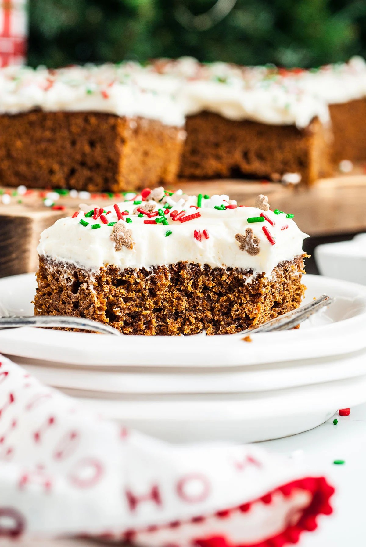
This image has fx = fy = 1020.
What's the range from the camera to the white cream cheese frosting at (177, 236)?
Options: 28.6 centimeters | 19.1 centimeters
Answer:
28.6 centimeters
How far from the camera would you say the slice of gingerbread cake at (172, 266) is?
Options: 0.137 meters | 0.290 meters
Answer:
0.290 meters
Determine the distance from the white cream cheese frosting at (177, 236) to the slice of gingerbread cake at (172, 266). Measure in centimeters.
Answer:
0.9 centimeters
